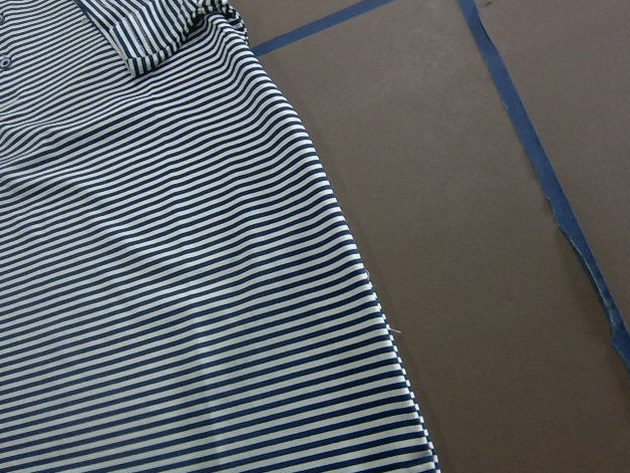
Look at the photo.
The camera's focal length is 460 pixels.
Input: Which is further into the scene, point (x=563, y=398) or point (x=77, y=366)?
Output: point (x=77, y=366)
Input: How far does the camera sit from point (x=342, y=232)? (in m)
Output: 0.275
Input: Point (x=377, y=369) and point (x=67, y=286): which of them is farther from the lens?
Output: point (x=67, y=286)
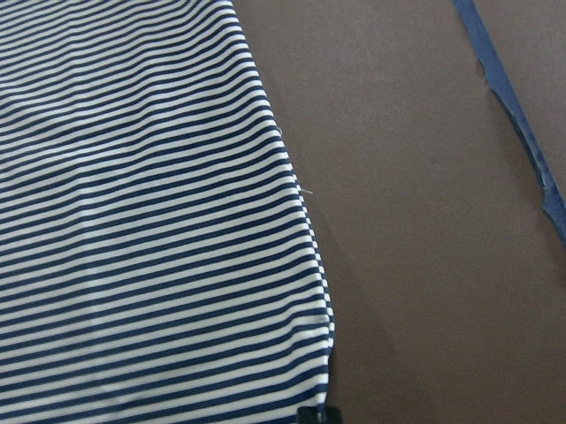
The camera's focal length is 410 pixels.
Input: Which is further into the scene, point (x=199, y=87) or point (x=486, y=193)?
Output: point (x=199, y=87)
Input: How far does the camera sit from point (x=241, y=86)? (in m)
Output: 0.221
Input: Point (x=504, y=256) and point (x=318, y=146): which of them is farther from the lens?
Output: point (x=318, y=146)
